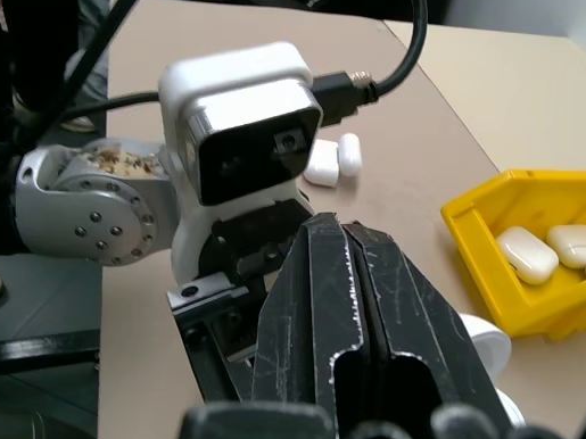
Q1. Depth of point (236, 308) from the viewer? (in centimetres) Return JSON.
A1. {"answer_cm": 16.1}

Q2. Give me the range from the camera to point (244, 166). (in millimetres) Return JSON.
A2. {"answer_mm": 155}

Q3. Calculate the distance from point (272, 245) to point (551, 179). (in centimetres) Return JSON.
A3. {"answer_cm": 28.6}

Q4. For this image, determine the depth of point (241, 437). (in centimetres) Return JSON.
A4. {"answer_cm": 4.4}

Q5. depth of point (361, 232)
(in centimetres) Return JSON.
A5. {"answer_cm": 8.3}

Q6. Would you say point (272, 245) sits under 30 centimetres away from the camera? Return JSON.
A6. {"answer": true}

